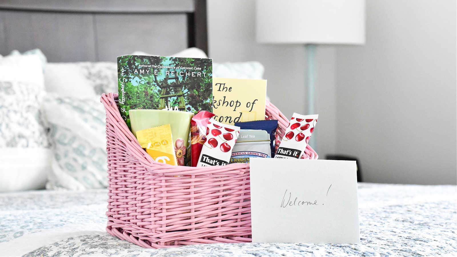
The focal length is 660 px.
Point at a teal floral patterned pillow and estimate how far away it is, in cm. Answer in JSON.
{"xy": [76, 142], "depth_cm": 169.4}
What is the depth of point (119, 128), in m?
0.98
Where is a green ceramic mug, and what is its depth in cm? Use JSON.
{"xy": [162, 119], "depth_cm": 97.8}
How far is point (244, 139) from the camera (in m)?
1.02
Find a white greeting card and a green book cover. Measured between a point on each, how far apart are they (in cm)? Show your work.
White greeting card: pixel (304, 200), depth ≈ 95.6 cm
Green book cover: pixel (164, 83), depth ≈ 102.7 cm
Offset across the image ≈ 27.4 cm
Depth offset = 102.7 − 95.6 = 7.1 cm
Total distance = √(offset across the image² + depth offset²) = √(27.4² + 7.1²) = 28.3 cm
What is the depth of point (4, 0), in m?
2.06
